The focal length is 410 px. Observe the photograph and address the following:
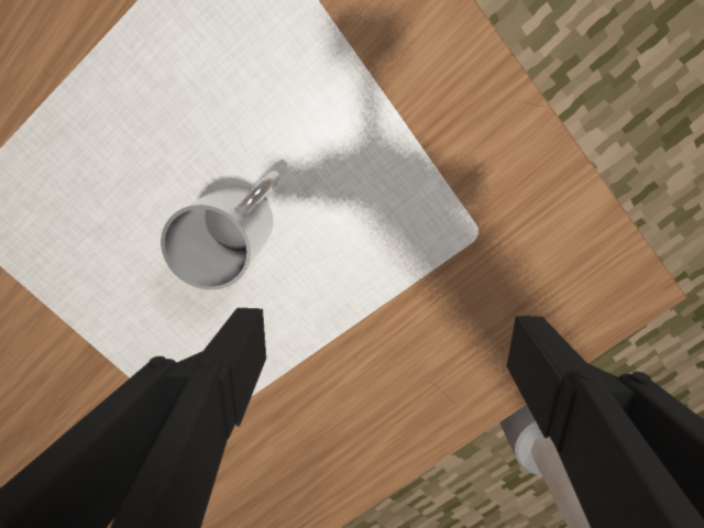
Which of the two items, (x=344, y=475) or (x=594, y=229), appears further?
(x=344, y=475)

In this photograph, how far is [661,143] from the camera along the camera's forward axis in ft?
3.27

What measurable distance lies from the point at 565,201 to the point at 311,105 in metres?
0.25

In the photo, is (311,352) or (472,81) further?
(311,352)

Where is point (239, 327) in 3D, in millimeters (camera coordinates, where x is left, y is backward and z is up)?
(40, -144, -22)

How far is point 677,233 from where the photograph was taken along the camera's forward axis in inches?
42.27

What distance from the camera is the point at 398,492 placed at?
4.578ft

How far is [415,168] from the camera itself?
37.2 centimetres

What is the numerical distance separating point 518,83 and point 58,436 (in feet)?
2.04

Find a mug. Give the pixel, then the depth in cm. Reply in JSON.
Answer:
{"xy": [215, 238], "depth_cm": 39.2}

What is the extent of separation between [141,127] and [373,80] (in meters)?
0.21

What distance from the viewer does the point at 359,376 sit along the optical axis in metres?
0.45

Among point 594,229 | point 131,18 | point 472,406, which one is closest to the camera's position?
point 131,18

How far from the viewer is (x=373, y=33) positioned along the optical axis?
33.5cm

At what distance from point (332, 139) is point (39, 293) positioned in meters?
0.34

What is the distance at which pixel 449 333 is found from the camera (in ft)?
1.42

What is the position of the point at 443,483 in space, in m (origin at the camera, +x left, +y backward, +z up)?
(-0.312, -1.380, -0.745)

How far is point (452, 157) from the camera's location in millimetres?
369
